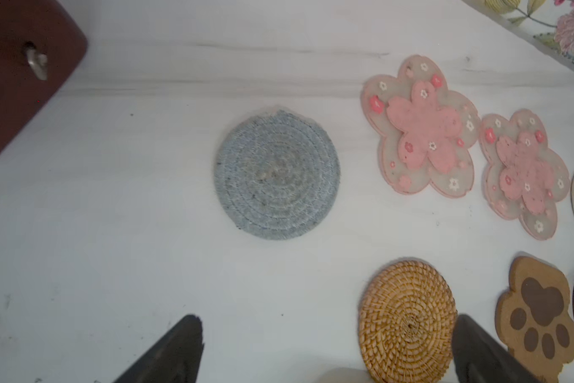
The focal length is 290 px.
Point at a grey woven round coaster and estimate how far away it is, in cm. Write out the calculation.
Pixel: (276, 178)
Edges: (262, 115), (292, 237)
Apparent size = √((292 - 262)² + (237 - 115)²) = 126 px
Real size ≈ 10.1 cm
Depth = focal length × real size / apparent size = 290 × 10.1 / 126 = 23.2 cm
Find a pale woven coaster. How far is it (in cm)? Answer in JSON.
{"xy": [408, 313], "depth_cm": 26.3}
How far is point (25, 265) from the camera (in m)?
0.183
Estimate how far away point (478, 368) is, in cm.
8.0
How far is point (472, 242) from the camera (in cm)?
30.8
